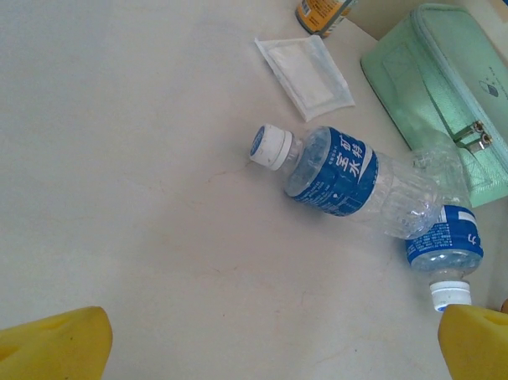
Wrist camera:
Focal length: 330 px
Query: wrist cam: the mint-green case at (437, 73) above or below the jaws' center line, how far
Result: Looks like 1.7 inches up.
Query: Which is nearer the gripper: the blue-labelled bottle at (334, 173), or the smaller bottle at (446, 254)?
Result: It's the blue-labelled bottle that's closer.
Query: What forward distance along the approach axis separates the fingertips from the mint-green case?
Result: About 12.6 inches.
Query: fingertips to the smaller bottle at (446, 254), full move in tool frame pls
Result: It's 5.9 inches right, 3.7 inches down and 6.6 inches forward in the gripper's frame.
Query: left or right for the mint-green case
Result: Right, as far as I can tell.
